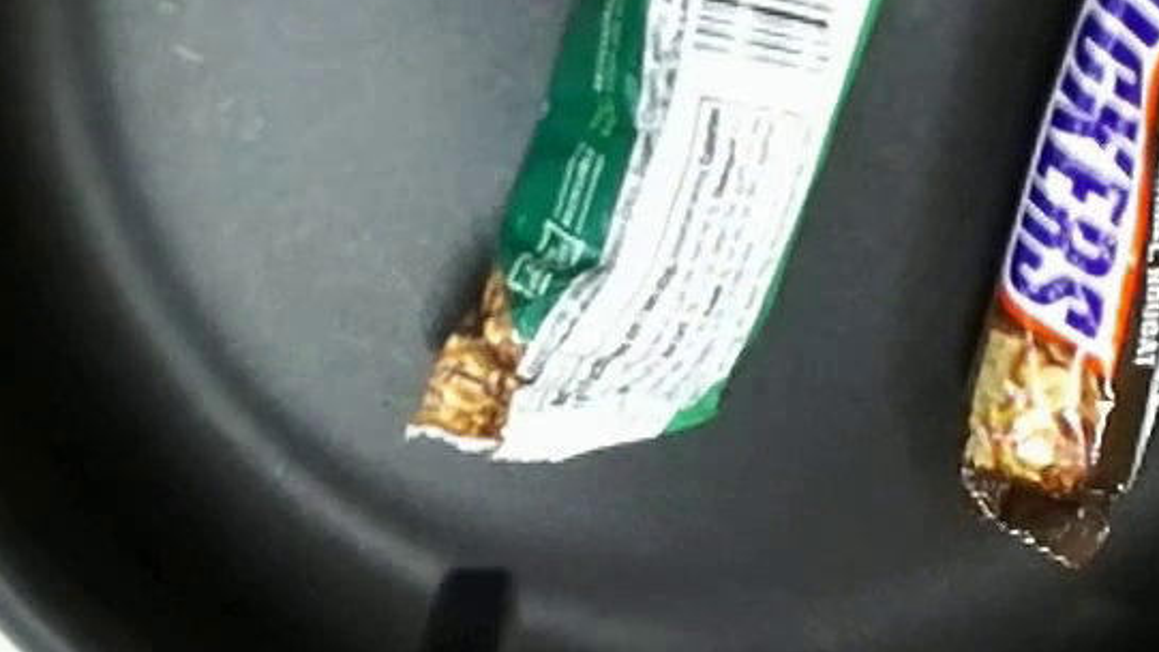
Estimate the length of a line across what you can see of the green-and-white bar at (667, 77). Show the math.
Actual span ≈ 4.4 cm
Endpoints: (563, 41), (832, 135)
Apparent span = √((832 - 563)² + (135 - 41)²) = 285 px
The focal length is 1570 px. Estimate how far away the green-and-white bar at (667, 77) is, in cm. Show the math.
Depth = focal length · actual span / apparent span = 1570 · 4.4 / 285 = 24.2 cm
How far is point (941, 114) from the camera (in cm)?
26.7
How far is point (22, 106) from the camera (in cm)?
24.1
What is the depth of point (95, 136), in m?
0.250
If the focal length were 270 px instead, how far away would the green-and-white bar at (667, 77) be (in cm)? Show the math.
Depth = focal length · actual span / apparent span = 270 · 4.4 / 285 = 4.2 cm
